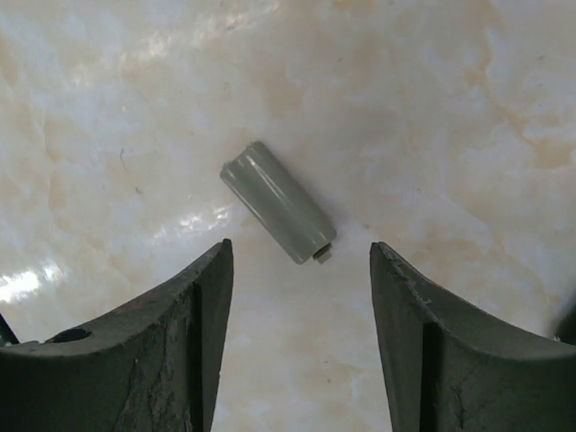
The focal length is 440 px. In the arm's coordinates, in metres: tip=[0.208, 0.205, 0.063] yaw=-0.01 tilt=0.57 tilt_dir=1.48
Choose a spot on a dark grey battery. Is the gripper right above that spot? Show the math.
Dark grey battery: pixel (257, 178)
Spot straight below the gripper: (297, 209)
Offset right in the image ≈ -0.017 m
Offset up in the image ≈ 0.014 m
Image right, in the arm's axes = (cos(yaw), sin(yaw)) = (cos(-0.01), sin(-0.01)) = (1.000, -0.010)
Image up, in the arm's axes = (-sin(yaw), cos(yaw)) = (0.010, 1.000)
Move = offset right * image right + offset up * image up = -0.017 * (1.000, -0.010) + 0.014 * (0.010, 1.000) = (-0.017, 0.014) m
Target = tip + move = (0.208, 0.205) + (-0.017, 0.014) = (0.191, 0.219) m
Length of the move = sqrt((-0.017)^2 + 0.014^2) = 0.022 m
Lined up (within 0.02 m)? 0.022 >= 0.02, so no
